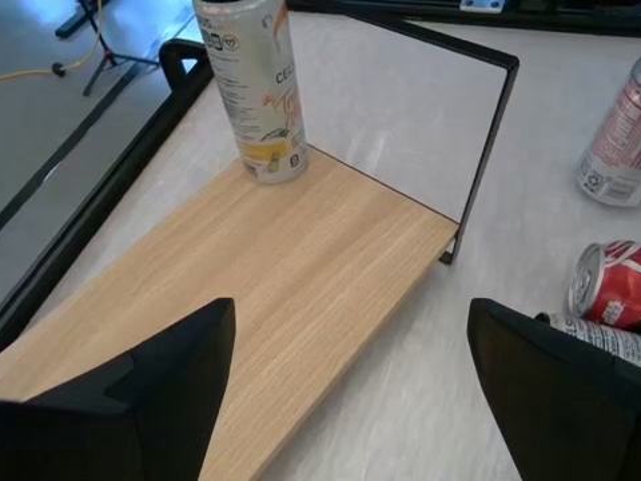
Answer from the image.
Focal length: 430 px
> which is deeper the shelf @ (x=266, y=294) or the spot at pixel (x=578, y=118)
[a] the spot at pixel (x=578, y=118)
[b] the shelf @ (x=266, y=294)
a
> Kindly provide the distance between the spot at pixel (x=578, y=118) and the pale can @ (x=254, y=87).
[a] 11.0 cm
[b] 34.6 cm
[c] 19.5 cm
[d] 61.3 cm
b
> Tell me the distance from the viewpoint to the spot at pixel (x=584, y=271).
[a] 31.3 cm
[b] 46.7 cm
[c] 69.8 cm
a
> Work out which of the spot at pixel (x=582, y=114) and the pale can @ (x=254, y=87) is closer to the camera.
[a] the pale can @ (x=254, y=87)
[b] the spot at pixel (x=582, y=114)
a
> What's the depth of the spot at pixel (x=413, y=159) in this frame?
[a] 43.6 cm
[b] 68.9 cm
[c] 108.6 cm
a
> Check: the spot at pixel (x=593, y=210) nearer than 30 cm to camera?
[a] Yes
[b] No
b
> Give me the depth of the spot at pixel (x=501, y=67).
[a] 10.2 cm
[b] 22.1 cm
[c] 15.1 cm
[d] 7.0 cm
b
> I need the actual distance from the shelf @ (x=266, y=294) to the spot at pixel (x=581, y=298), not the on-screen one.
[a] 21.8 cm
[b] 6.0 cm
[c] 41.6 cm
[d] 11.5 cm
a
